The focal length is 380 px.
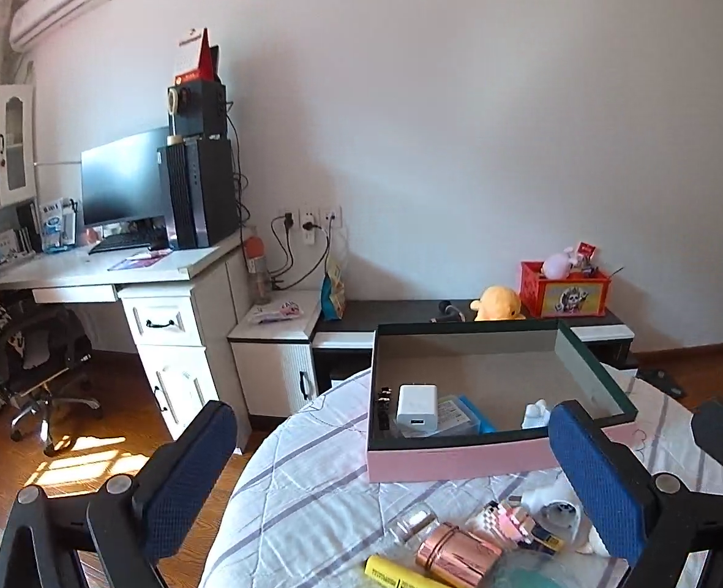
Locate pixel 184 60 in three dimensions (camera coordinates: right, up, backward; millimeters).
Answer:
(-646, 822, -1046)

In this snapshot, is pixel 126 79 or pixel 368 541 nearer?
pixel 368 541

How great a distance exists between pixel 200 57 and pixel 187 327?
2.999ft

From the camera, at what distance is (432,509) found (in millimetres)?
296

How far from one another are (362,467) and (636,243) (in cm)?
165.3

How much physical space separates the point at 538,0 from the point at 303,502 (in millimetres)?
1761

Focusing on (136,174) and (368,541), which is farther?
(136,174)

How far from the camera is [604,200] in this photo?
1324mm

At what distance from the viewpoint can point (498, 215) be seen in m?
1.40

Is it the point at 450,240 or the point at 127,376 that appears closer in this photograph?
the point at 450,240

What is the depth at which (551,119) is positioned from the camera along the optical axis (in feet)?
4.07

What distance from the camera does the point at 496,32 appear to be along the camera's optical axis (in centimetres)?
114.8

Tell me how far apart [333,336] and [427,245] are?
1.701ft

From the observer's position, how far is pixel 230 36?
4.022 ft

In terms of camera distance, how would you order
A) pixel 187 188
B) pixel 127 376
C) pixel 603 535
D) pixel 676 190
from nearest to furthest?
pixel 603 535, pixel 187 188, pixel 676 190, pixel 127 376

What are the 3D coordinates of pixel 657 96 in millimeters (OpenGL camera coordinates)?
(1303, 899, -1123)

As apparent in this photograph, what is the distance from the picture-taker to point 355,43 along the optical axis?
1216 mm

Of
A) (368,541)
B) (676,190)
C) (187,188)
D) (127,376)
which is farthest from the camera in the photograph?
(127,376)

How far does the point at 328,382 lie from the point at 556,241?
1.07m

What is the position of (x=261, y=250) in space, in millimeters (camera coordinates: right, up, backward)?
(-392, 169, -1428)

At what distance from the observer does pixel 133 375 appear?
1741 mm

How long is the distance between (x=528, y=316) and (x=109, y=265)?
1546 mm

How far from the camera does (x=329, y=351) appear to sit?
1241mm
